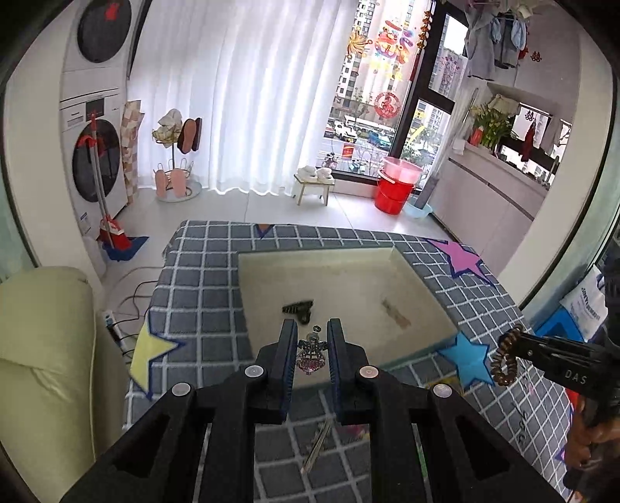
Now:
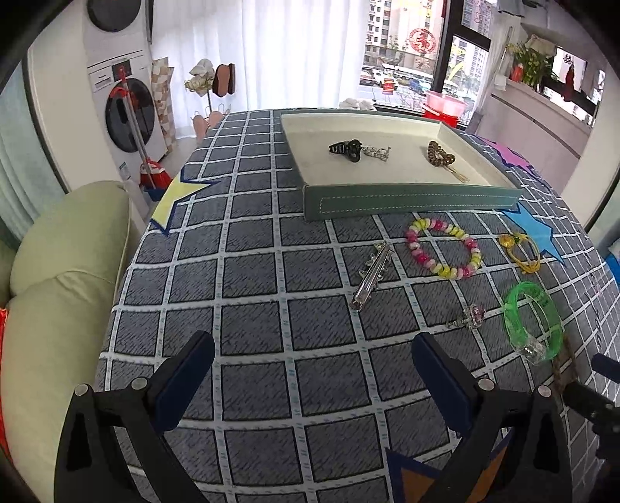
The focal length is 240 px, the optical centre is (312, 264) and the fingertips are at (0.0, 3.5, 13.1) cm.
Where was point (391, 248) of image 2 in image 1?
[331, 423]
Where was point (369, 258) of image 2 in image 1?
[313, 435]
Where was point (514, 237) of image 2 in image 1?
[443, 380]
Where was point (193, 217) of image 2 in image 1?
[170, 385]
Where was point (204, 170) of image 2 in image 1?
[169, 323]
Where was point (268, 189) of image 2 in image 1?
[231, 362]
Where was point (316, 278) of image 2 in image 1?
[276, 451]
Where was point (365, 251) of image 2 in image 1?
[311, 428]
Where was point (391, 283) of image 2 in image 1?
[329, 450]
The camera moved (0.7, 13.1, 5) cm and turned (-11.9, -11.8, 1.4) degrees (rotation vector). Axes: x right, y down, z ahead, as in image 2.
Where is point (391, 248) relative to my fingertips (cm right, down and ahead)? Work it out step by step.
Match in image 1: (331, 423)
Lens distortion: too large to triangulate
Depth by eye ≈ 18.0 cm
Right of the camera ≈ 6.2 cm
Down from the camera ≈ -1.3 cm
Offset = (right, down, depth) - fingertips = (6.2, -1.3, 18.0) - (0.0, 3.5, 13.1) = (6.2, -4.8, 4.9) cm
If I closed now, would that point be between the fingertips? no
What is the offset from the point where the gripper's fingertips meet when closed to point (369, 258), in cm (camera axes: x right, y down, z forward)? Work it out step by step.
Match in image 1: (313, 435)
Lens distortion: too large to triangulate
Depth by eye ≈ 17.4 cm
Right of the camera = (x - centre x) · depth / focal length = (369 - 312) · 17.4 / 240 = 4.1 cm
Down from the camera = (y - centre y) · depth / focal length = (258 - 264) · 17.4 / 240 = -0.4 cm
Offset = (right, down, depth) - fingertips = (4.1, -0.4, 17.4) - (0.0, 3.5, 13.1) = (4.1, -3.9, 4.3) cm
If I closed now, would that point be between the fingertips? no
